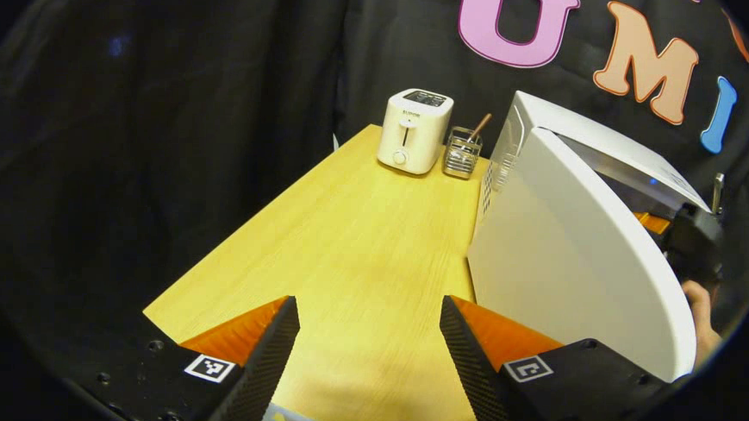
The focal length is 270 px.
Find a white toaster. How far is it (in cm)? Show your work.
Location: (413, 129)
Edges: (382, 123), (443, 139)
Span in the image = √((443 - 382)² + (139 - 123)²) = 63 px
Real span ≈ 12.8 cm
Distance = focal length · real span / span in the image = 270 · 12.8 / 63 = 54.9 cm
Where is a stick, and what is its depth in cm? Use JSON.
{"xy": [480, 126], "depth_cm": 62.0}
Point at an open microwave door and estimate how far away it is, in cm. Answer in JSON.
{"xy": [578, 272], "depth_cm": 15.4}
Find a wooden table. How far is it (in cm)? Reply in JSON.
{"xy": [353, 254], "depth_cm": 37.5}
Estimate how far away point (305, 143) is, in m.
0.792
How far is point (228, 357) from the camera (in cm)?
7.2
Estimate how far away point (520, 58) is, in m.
0.572
